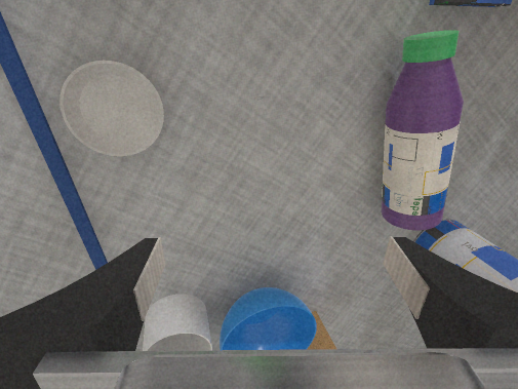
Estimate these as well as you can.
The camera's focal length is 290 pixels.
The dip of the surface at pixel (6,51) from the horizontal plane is 0 deg.
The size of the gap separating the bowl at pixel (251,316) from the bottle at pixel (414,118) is 4.0 inches.
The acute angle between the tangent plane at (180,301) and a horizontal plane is 89 deg.
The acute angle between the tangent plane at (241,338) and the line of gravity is 37 deg.
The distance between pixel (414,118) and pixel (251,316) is 9.0 inches.
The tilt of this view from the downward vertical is 32 deg.
